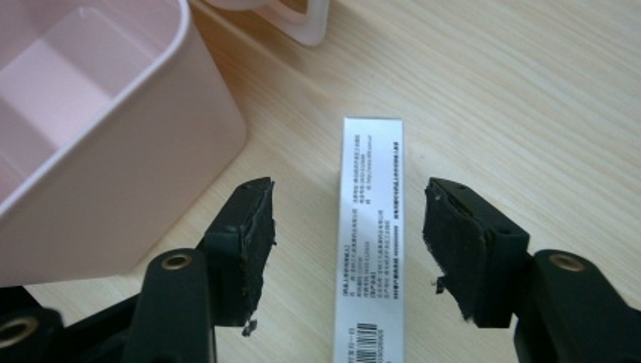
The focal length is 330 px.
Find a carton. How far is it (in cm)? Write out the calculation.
Pixel: (371, 242)
Opposite edges: (337, 239), (404, 239)
Size in the image = 404 − 337 = 67 px
Actual size ≈ 2.9 cm
Distance = focal length × actual size ÷ size in the image = 330 × 2.9 ÷ 67 = 14.3 cm
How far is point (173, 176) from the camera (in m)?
0.190
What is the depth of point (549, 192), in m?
0.237
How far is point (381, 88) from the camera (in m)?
0.263
